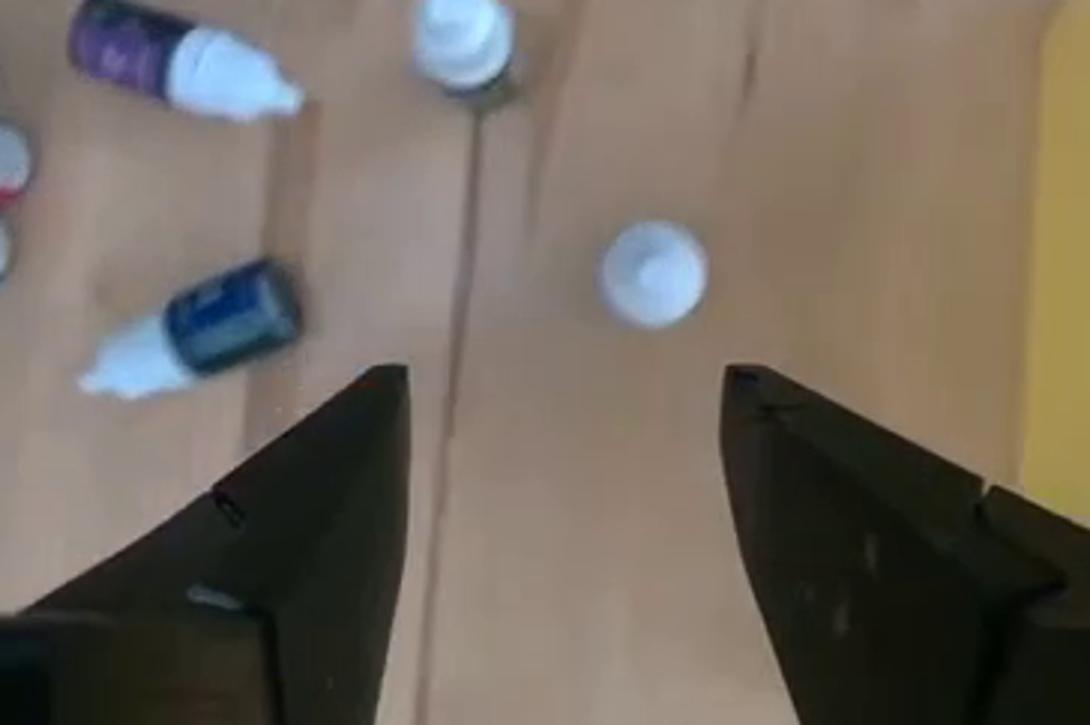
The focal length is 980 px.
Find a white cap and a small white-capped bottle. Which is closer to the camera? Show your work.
White cap: pixel (654, 274), depth ≈ 16.1 cm
Small white-capped bottle: pixel (148, 49), depth ≈ 19.7 cm
Depths: 16.1 < 19.7
Closer: white cap
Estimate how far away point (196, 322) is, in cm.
19.5
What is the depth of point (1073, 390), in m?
0.182
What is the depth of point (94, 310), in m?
0.216
